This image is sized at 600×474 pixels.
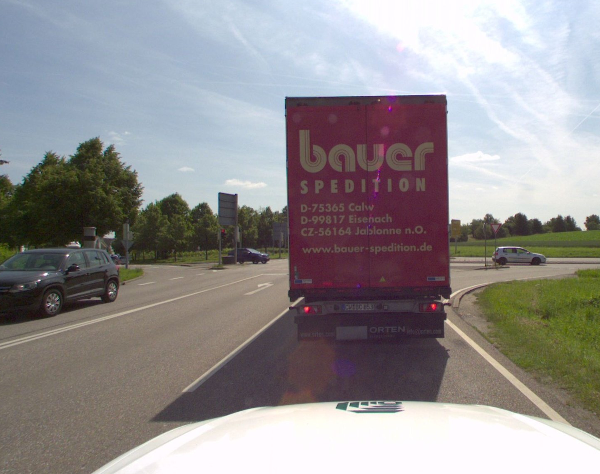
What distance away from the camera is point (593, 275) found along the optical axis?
62.7 feet

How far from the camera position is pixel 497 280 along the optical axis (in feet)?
60.6

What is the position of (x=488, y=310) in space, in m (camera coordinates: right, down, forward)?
(4.57, 1.76, 9.11)

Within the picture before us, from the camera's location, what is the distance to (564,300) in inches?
421

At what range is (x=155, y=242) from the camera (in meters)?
77.5

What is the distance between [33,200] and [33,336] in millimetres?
28247

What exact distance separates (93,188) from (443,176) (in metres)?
30.4

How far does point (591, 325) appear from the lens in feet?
23.7

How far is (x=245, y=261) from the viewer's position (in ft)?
131

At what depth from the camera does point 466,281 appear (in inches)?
684

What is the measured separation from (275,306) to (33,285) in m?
5.48

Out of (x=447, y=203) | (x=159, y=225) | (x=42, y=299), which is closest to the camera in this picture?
(x=447, y=203)

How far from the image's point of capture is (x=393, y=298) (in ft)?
27.4

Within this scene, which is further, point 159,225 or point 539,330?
point 159,225

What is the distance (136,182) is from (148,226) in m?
50.0

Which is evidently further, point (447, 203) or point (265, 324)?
point (265, 324)

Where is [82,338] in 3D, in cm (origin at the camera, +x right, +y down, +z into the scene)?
(-375, 177, 781)

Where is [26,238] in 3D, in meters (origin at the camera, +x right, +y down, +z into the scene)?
(-21.80, 0.14, 37.07)

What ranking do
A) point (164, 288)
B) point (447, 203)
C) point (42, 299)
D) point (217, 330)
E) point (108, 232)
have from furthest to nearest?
point (108, 232) > point (164, 288) > point (42, 299) > point (217, 330) > point (447, 203)

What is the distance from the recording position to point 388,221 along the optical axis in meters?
6.44

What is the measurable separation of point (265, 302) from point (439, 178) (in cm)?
711

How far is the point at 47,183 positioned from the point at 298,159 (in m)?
29.5

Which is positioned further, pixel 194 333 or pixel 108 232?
pixel 108 232
